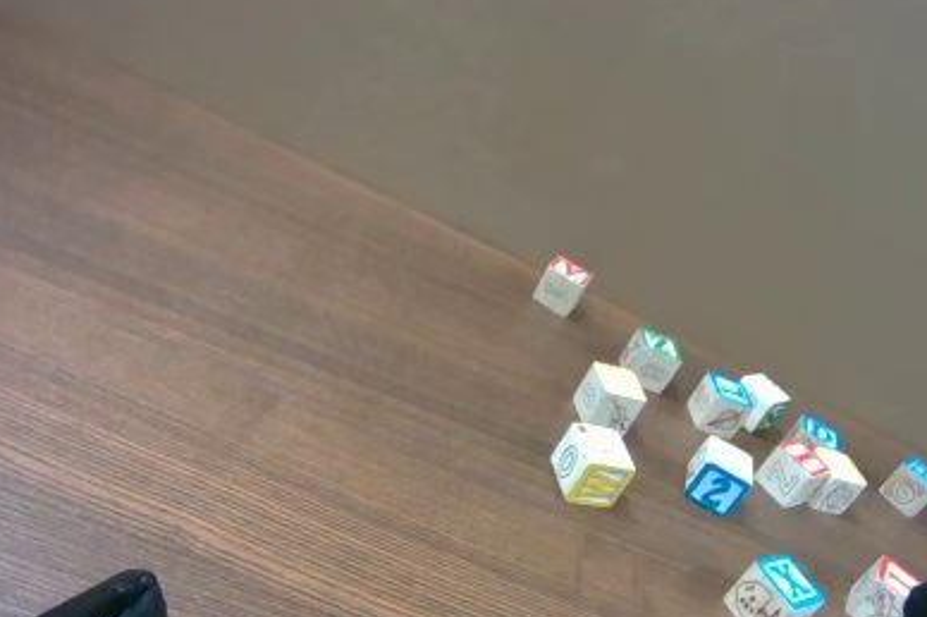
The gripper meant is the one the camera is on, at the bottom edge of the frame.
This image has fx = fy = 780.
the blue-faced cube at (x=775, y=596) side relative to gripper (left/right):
right
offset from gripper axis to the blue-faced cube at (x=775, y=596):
109 millimeters right and 205 millimeters down
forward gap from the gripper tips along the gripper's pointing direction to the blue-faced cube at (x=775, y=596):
209 millimeters
